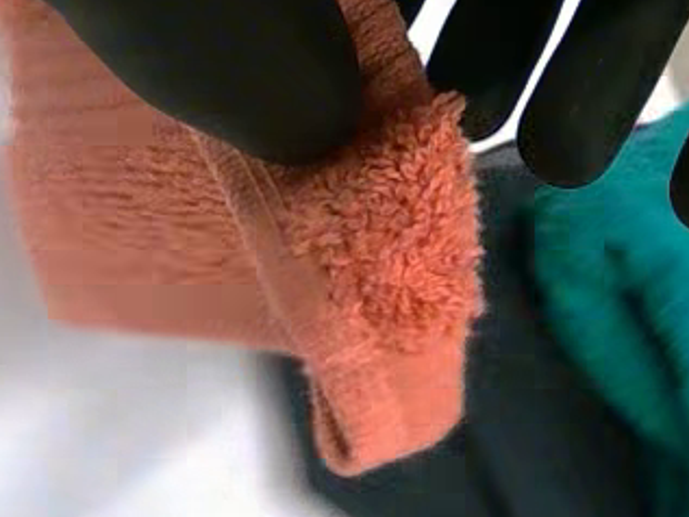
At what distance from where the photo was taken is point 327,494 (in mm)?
371

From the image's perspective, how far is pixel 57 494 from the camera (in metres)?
0.314

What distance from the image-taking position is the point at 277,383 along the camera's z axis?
37.8cm

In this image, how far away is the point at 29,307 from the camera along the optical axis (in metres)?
0.318

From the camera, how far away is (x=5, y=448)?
0.306 meters

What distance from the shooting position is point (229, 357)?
367mm

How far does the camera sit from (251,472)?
0.365 metres
